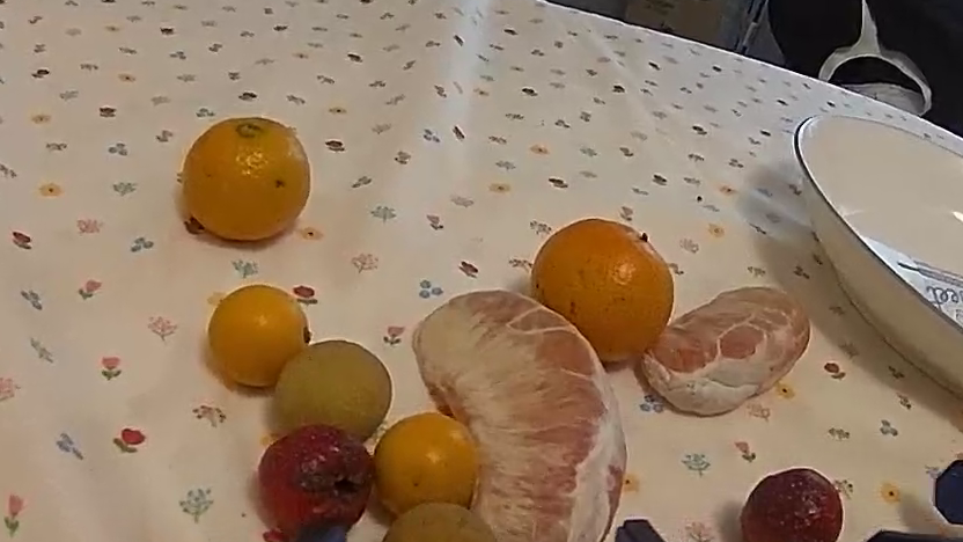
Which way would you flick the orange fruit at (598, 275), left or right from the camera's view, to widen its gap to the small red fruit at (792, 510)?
Left
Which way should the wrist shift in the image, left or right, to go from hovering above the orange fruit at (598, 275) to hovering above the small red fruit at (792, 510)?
Right
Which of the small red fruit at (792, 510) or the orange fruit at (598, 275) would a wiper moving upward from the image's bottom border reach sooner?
The small red fruit
